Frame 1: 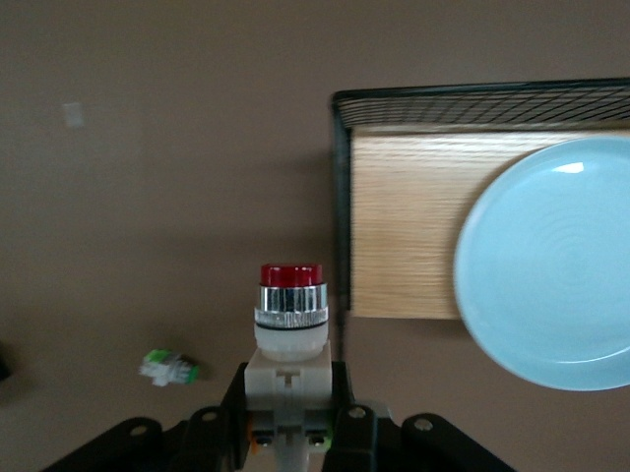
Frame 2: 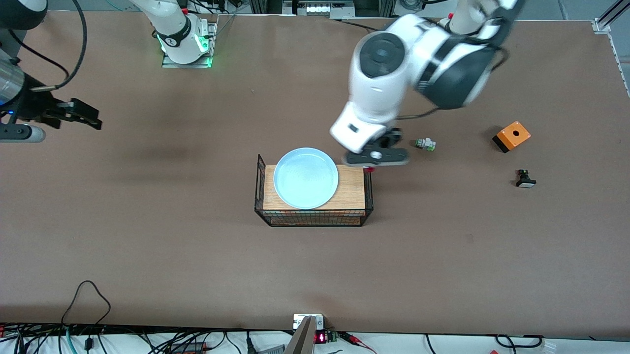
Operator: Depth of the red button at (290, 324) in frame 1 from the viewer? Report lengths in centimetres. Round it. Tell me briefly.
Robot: 14 cm from the camera.
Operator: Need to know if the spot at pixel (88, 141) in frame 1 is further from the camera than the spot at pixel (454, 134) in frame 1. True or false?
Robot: true
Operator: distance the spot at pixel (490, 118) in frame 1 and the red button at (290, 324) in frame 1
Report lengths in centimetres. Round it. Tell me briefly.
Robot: I'd say 22 cm.
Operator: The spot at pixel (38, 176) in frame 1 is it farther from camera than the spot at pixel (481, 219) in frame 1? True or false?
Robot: true
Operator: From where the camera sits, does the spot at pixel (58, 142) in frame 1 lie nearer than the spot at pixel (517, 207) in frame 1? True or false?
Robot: false
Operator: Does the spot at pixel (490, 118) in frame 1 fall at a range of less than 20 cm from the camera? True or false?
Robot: false
